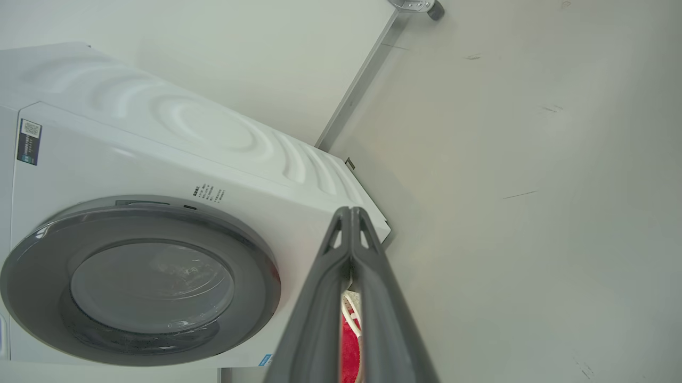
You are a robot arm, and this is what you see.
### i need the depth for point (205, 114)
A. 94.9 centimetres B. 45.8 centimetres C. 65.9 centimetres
C.

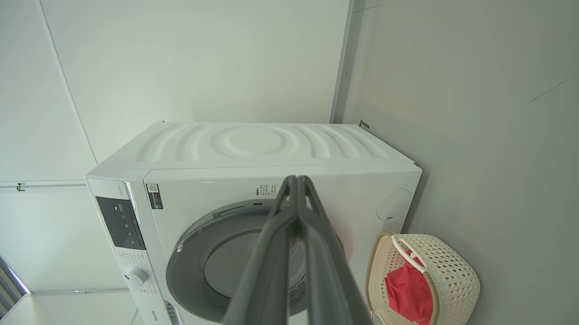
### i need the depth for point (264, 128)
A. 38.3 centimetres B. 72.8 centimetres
B.

